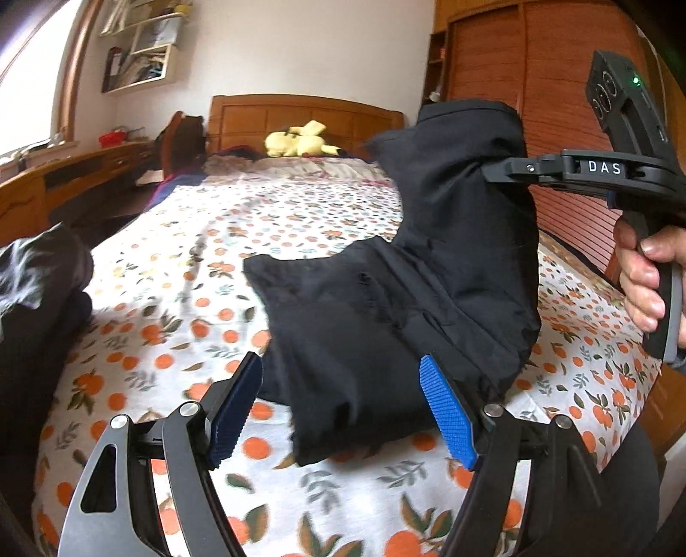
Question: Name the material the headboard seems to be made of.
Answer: Brown wood

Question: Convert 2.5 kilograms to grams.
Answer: 2500 grams

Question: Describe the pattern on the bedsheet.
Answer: It is white with a print of orange fruit-like shapes and green and grey leaves.

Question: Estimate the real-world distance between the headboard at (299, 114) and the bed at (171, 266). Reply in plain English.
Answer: Close to 171.6 cm.

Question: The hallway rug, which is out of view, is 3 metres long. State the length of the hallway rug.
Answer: 3 metres

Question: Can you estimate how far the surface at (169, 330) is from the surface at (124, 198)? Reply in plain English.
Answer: About 126.1 cm, straight-line.

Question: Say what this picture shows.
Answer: A bedroom scene shows a black garment being held up over a bed by a hand-held gripper, with another gripper's jaws in the foreground and a yellow plush toy near the far end.

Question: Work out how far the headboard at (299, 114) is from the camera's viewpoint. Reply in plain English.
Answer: It's about 158.2 cm away.

